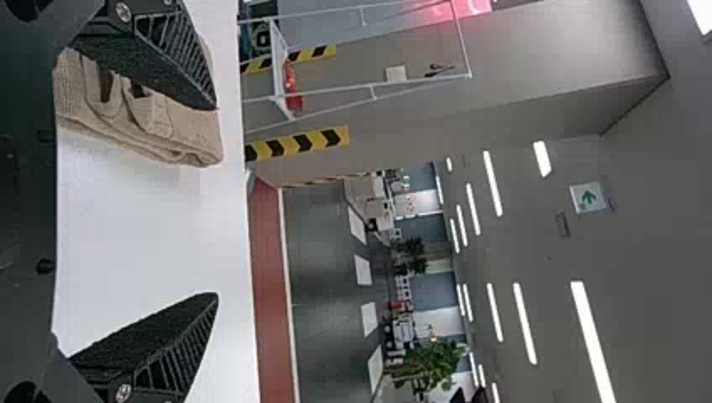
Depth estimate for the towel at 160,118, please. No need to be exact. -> 0.4 m
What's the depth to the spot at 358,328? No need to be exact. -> 6.1 m
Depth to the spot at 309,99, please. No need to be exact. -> 2.4 m
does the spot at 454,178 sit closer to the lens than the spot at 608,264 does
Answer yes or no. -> no
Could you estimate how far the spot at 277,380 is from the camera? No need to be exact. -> 2.6 m
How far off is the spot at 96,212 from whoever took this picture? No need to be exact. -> 0.3 m
